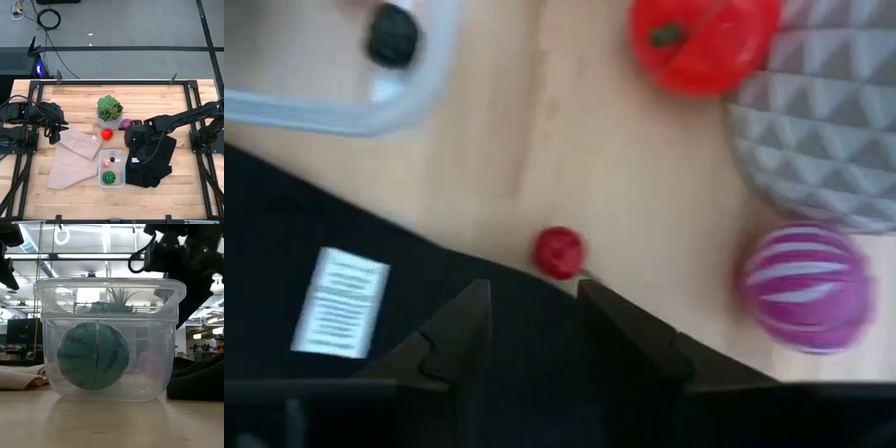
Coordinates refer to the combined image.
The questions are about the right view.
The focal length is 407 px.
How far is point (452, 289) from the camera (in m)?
0.176
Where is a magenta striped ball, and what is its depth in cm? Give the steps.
Location: (806, 287)
Edge pixels: (782, 342), (837, 231)
Size in the image = sqrt((837 - 782)**2 + (342 - 231)**2) = 124 px
Physical size ~ 5.0 cm
Distance from the camera = focal length * physical size / size in the image = 407 * 5.0 / 124 = 16.4 cm
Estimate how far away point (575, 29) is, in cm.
19.3
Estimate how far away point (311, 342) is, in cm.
16.7
